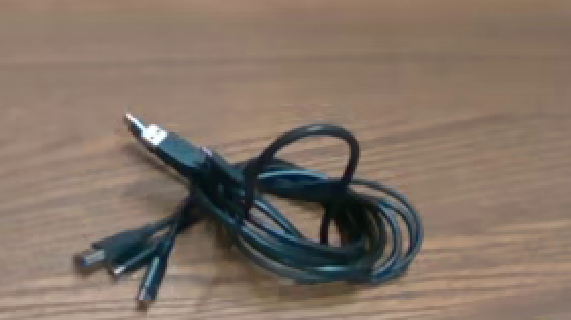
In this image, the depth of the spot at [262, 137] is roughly 47.3 cm.
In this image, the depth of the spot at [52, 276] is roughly 34.0 cm.
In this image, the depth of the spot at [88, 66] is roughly 49.3 cm.
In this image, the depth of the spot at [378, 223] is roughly 40.4 cm.
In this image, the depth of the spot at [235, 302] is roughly 35.6 cm.
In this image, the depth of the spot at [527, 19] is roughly 74.0 cm.
